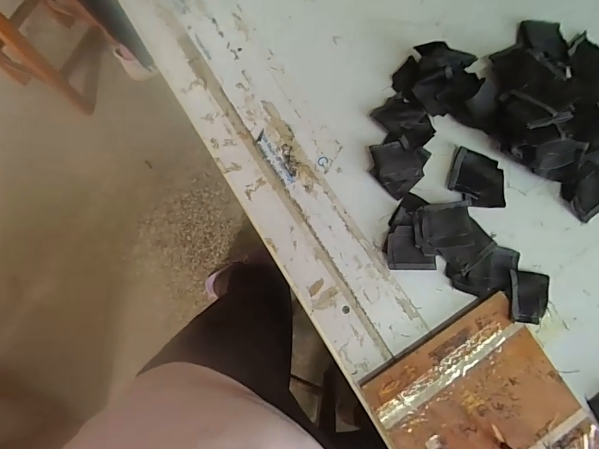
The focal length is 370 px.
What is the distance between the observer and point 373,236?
0.409 m

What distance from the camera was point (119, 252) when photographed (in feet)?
3.907

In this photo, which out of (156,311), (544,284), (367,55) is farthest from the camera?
(156,311)

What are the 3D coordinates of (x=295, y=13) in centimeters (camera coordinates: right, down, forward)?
(-0.4, -26.8, 45.8)

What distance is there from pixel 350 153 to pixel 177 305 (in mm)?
898

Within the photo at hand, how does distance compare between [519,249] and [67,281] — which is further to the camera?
[67,281]

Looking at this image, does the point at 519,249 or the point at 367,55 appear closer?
the point at 519,249

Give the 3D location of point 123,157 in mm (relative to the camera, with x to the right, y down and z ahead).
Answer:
(-572, -224, 1237)

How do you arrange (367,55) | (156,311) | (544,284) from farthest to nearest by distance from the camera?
(156,311) → (367,55) → (544,284)

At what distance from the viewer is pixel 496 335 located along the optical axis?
37.4cm

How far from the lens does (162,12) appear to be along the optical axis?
1.500ft

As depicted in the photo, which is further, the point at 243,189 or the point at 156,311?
the point at 156,311

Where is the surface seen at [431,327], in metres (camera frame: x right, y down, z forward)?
(0.141, 0.107, 0.392)

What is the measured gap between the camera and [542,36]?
0.439 metres

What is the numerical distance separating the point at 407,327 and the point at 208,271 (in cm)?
86.4

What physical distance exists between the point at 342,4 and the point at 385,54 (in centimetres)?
9.0

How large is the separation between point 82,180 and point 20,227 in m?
0.242

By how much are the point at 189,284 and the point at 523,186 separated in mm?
978

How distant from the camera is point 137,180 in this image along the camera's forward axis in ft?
3.997

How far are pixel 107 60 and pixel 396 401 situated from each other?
135.7 centimetres

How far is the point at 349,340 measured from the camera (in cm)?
39.2

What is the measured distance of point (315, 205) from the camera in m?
0.415

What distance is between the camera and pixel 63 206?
4.065ft
